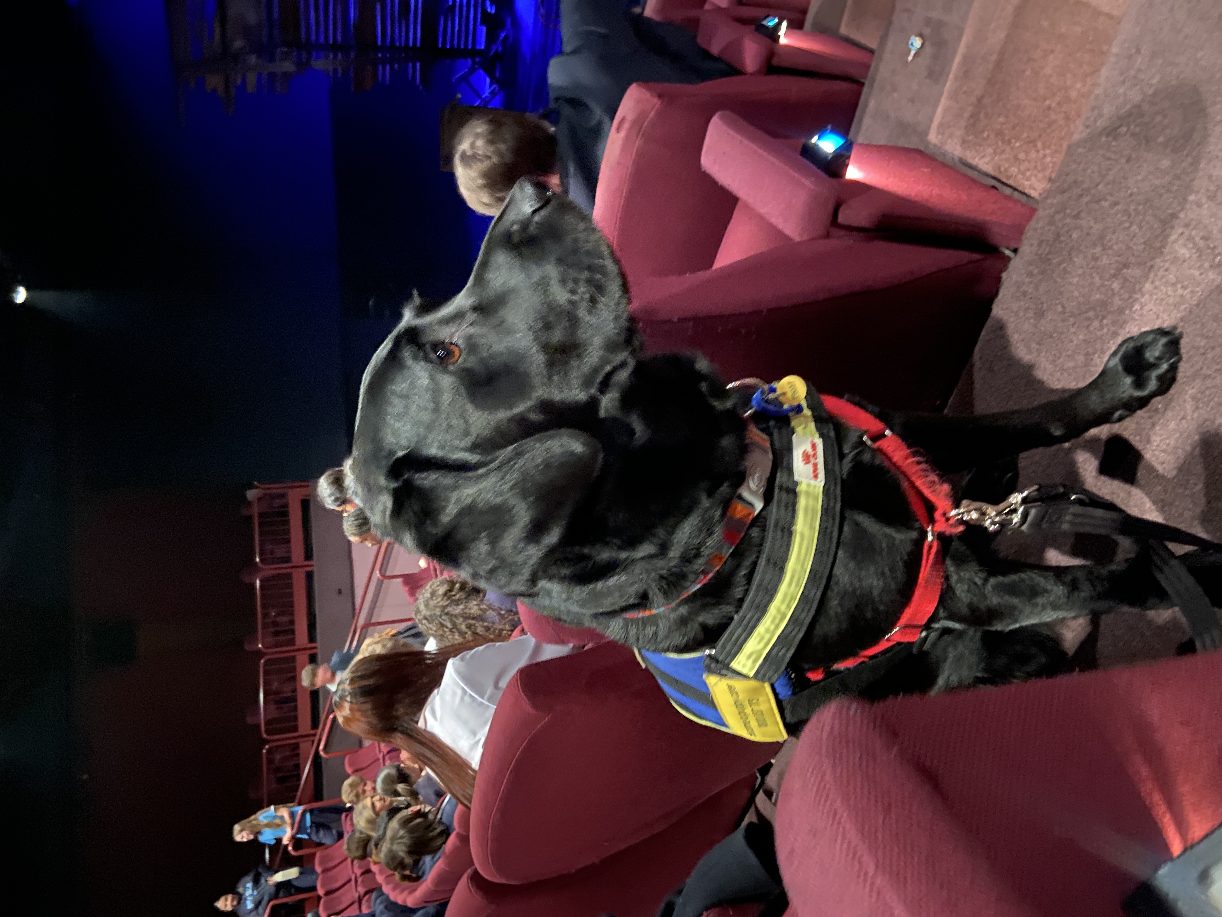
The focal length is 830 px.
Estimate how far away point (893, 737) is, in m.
0.30
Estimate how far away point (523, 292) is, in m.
0.49
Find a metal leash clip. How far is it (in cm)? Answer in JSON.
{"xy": [994, 511], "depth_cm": 53.7}
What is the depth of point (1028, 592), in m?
0.55
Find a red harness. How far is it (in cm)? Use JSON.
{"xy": [924, 510], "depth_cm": 55.0}
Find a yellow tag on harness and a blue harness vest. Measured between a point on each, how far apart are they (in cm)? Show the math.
Yellow tag on harness: pixel (747, 708), depth: about 56.4 cm
Blue harness vest: pixel (776, 580), depth: about 50.6 cm
Difference in the image plane: about 9.6 cm
Depth difference = 56.4 - 50.6 = 5.8 cm
Straight-line distance = sqrt(difference in the image plane^2 + depth difference^2) = sqrt(9.6^2 + 5.8^2) = 11.2 cm
